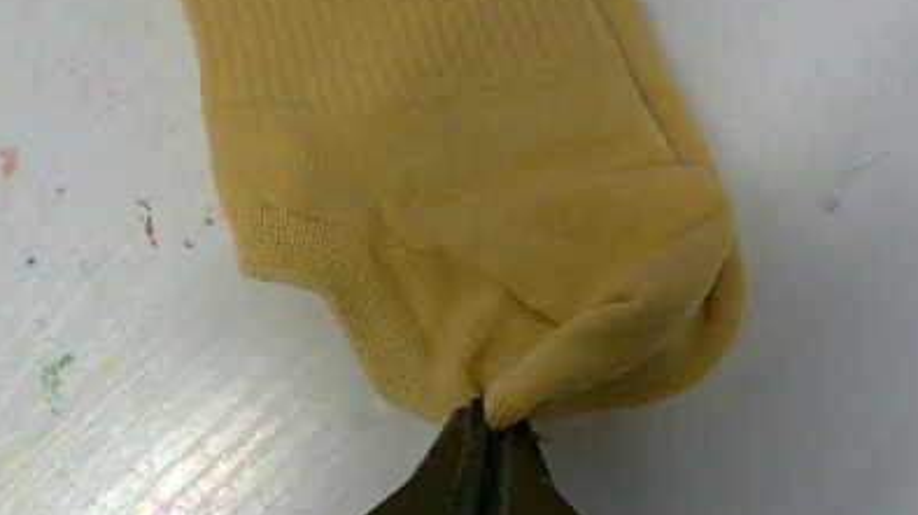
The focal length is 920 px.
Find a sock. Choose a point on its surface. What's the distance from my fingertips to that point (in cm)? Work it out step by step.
Where the fingertips would meet: at (496, 433), depth: about 14.9 cm
Sock: at (455, 143), depth: about 15.4 cm
Forward = object depth - fingertip depth = 15.4 - 14.9 = 0.5 cm
Right of the fingertips: about -0.7 cm
Down from the fingertips: about -4.8 cm
Straight-line distance = sqrt(forward^2 + right^2 + down^2) = sqrt(0.5^2 + (-0.7)^2 + (-4.8)^2) = 4.9 cm
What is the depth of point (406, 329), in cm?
15.1
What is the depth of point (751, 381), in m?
0.167
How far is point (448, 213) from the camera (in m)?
0.151
